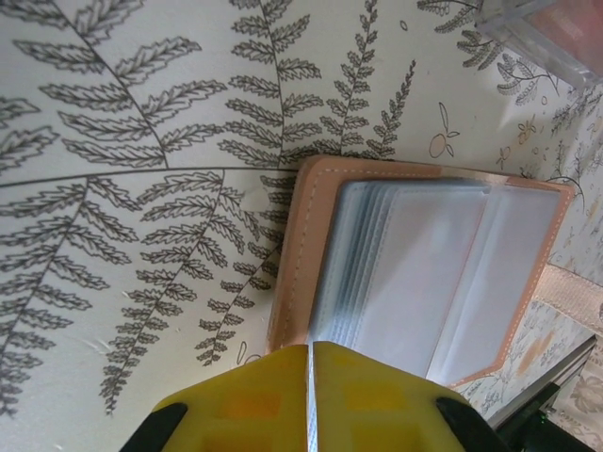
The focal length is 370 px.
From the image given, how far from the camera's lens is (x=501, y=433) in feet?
1.176

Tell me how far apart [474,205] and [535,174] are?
86 mm

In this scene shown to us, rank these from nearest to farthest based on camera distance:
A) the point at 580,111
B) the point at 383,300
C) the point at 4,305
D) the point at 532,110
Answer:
the point at 4,305 → the point at 383,300 → the point at 532,110 → the point at 580,111

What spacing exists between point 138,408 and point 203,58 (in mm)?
75

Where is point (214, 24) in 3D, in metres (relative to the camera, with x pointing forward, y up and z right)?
(0.063, 0.035, -0.016)

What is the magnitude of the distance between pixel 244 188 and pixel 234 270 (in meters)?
0.020

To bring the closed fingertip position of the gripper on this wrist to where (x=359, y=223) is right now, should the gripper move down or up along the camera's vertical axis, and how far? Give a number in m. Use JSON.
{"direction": "up", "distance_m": 0.035}

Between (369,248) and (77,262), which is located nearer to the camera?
(77,262)

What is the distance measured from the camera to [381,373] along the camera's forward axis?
7.2 cm

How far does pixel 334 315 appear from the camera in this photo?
0.324ft

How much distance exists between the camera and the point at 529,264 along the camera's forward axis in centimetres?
17.3

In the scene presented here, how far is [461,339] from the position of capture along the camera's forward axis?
0.156 meters

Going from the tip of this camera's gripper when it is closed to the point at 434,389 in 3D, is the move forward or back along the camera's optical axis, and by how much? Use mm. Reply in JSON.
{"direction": "back", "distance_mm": 28}

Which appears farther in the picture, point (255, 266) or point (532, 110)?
point (532, 110)

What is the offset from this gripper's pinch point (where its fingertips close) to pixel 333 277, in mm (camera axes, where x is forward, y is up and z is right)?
(0, 21, 5)

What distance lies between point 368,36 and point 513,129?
94 mm

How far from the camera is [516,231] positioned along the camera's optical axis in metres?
0.153

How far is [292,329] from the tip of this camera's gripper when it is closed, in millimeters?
9

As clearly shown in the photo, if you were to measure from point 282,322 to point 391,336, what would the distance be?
0.043 m

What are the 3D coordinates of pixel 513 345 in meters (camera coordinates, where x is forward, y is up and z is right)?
(0.274, -0.089, 0.158)

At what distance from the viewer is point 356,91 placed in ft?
0.292

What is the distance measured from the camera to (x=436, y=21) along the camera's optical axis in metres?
0.098

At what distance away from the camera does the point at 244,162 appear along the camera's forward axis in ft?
0.252

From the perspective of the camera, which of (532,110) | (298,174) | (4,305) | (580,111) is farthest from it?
(580,111)

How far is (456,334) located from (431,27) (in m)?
0.116

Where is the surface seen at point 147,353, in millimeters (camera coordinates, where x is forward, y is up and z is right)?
(79, -27, -34)

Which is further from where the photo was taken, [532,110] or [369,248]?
[532,110]
